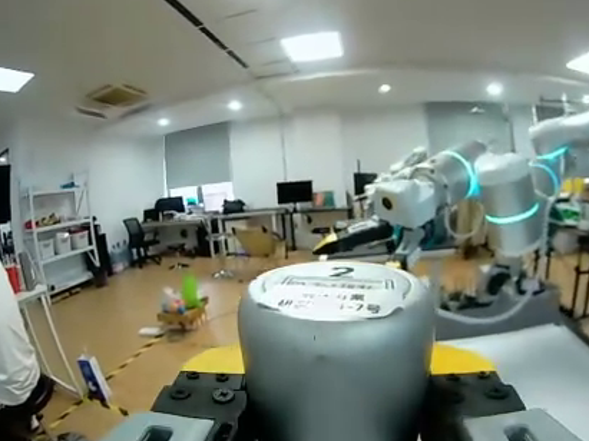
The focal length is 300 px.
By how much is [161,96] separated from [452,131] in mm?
4646

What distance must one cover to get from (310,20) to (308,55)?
70.2 cm

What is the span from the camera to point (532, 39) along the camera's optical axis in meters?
2.088

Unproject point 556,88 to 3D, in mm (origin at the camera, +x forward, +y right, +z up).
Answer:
(3061, 3987, 2121)

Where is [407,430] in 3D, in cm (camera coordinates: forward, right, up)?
(6.4, 2.8, -5.8)

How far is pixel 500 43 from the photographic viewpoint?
2391 millimetres

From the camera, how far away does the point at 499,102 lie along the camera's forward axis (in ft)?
13.577

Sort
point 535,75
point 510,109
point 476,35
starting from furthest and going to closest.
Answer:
point 510,109 → point 535,75 → point 476,35

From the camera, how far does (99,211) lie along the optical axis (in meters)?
4.242

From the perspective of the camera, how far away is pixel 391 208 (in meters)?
0.446

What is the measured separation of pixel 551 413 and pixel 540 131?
65.7 cm

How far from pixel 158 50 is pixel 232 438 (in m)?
3.331

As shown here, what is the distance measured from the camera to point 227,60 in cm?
308.3

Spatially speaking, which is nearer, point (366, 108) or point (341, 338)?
point (341, 338)

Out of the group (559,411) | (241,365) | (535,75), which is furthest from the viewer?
(535,75)

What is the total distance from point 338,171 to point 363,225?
4574mm

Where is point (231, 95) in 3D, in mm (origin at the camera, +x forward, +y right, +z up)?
(4082, -963, 1793)

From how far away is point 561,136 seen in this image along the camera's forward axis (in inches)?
19.72

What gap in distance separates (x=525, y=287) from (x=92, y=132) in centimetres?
580.3

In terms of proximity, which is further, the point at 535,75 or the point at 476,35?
the point at 535,75

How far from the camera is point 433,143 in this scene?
4.550 meters

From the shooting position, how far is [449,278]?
280.8 centimetres

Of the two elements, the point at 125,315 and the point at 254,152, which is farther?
the point at 254,152
